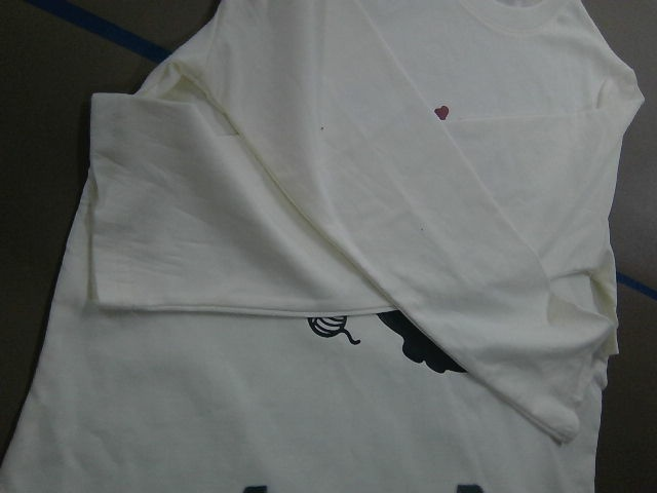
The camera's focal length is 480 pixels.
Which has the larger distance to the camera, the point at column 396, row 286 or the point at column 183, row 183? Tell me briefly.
the point at column 396, row 286
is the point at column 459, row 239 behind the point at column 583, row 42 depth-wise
No
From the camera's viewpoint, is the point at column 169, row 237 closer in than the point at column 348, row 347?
Yes
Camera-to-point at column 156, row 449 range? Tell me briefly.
Around 10.4 inches.
